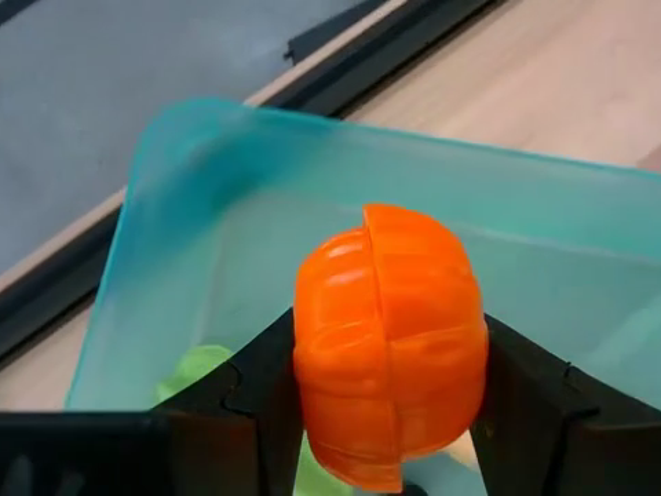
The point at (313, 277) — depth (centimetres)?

Around 8.5cm

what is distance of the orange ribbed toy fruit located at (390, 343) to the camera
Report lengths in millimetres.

Around 74mm

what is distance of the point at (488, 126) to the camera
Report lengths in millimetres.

Around 203mm

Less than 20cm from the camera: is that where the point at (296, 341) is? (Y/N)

Y

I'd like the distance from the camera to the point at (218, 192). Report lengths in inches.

Around 7.8in

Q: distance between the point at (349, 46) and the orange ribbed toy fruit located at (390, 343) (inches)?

Around 6.5in

